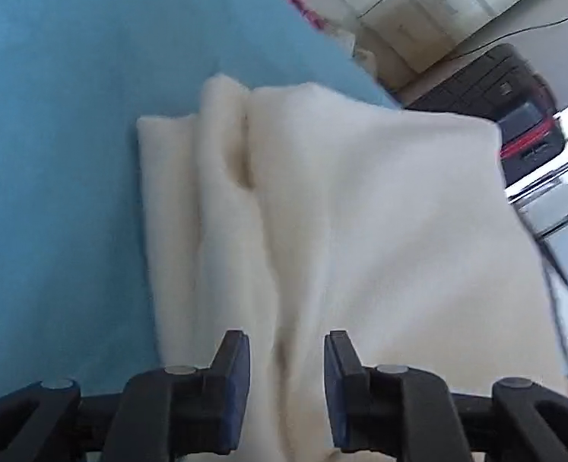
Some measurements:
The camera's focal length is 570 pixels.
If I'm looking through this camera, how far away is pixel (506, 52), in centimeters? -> Pixel (506, 52) has a depth from the camera of 138.6 centimeters.
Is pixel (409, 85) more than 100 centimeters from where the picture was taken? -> yep
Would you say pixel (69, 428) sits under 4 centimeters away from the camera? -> nope
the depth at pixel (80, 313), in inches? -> Measured from the camera, pixel (80, 313) is 9.1 inches away.
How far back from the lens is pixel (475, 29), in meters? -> Along the camera's viewing axis, pixel (475, 29) is 1.941 meters out.
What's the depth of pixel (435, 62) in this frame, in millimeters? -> In this image, the depth of pixel (435, 62) is roughly 2052 millimeters.
